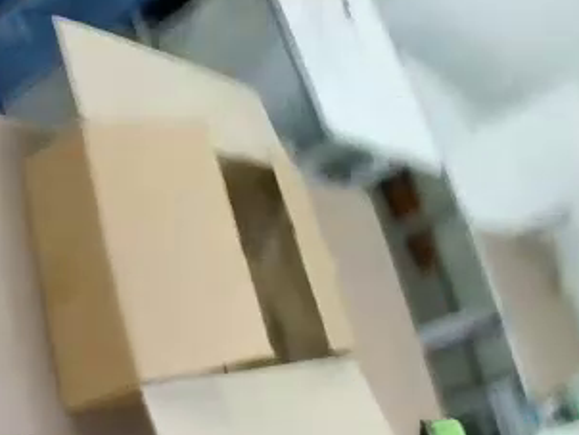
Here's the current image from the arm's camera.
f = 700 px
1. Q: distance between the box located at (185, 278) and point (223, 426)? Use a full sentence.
Going straight from the box located at (185, 278) to point (223, 426) covers 13.1cm.
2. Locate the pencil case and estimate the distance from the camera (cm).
I don't see any pencil case in this image.
